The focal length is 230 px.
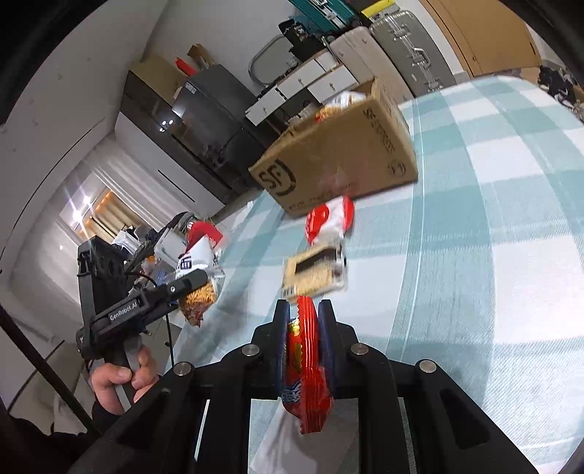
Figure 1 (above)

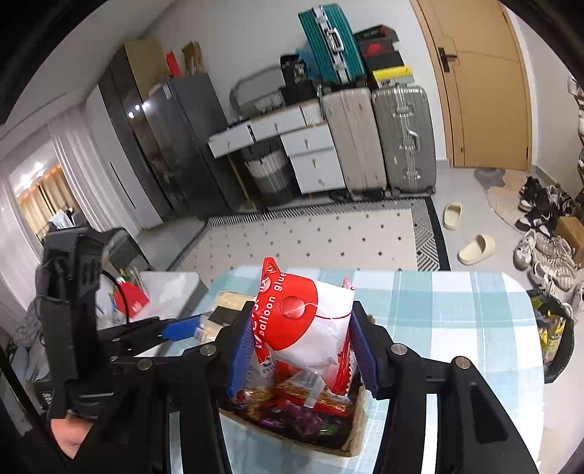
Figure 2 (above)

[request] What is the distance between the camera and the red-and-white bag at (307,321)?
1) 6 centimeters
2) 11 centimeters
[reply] 2) 11 centimeters
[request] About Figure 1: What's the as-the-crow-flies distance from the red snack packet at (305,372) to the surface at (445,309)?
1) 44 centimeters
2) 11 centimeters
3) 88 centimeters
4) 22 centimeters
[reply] 2) 11 centimeters
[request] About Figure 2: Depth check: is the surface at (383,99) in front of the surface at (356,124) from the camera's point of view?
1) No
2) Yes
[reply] 2) Yes
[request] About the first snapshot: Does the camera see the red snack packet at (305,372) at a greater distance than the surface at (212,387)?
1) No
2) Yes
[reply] 2) Yes
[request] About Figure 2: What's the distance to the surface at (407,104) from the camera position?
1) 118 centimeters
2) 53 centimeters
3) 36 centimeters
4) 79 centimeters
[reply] 1) 118 centimeters
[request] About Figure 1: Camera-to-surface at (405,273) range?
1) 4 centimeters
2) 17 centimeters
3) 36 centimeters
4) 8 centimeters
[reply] 2) 17 centimeters
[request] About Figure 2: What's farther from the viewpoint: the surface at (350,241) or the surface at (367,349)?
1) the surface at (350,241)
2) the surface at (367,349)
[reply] 1) the surface at (350,241)
